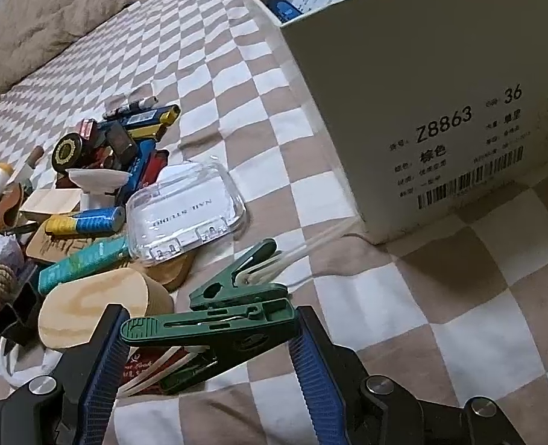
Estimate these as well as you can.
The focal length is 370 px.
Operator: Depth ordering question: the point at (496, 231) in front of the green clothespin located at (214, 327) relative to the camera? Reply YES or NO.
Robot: NO
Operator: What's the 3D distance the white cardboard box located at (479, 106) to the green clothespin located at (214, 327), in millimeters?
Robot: Just about 125mm.
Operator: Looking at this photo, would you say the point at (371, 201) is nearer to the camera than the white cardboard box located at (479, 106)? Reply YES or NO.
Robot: NO
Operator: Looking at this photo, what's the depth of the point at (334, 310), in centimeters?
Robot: Roughly 15.5cm from the viewpoint.
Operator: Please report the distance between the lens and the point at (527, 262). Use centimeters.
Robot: 12.9cm, roughly.
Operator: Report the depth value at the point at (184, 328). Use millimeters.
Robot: About 104mm from the camera.
